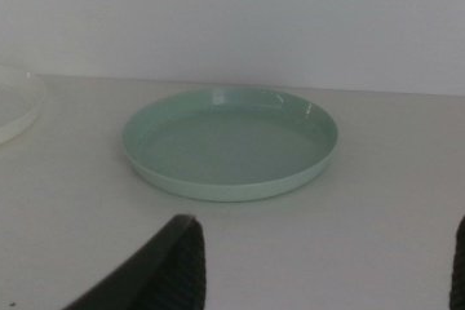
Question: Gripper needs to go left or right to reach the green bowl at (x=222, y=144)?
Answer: Left

